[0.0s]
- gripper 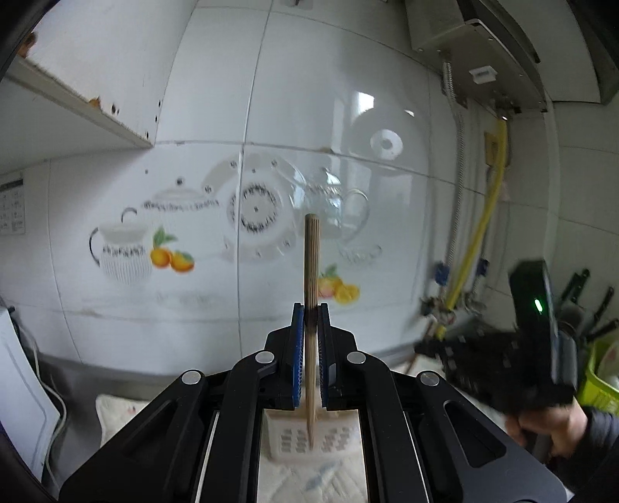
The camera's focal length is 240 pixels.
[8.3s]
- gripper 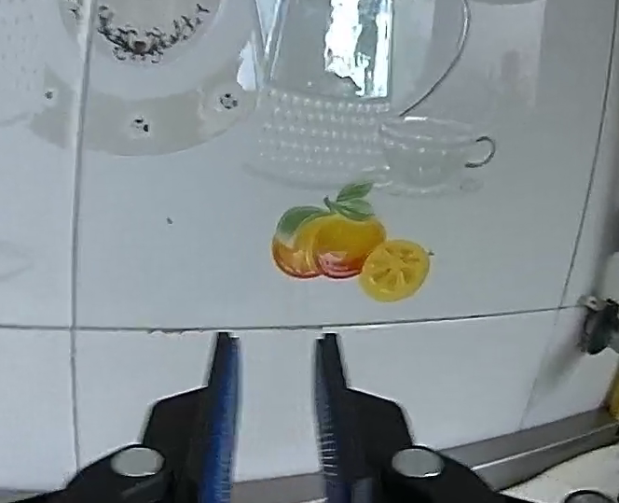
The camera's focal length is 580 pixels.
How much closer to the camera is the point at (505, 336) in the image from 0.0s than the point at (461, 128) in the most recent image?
14.1 cm
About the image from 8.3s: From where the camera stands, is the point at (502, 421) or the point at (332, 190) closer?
the point at (332, 190)
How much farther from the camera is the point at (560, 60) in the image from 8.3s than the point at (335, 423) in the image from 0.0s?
7.8 cm
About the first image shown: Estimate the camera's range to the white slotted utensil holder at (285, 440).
around 25.4 cm
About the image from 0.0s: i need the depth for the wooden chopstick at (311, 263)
around 12.0 cm
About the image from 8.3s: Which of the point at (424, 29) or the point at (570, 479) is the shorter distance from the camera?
the point at (424, 29)
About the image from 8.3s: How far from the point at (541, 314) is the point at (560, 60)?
around 17.7 cm
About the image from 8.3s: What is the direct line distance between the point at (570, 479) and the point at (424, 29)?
around 38.1 cm
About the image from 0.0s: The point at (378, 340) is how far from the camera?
around 44.1 cm
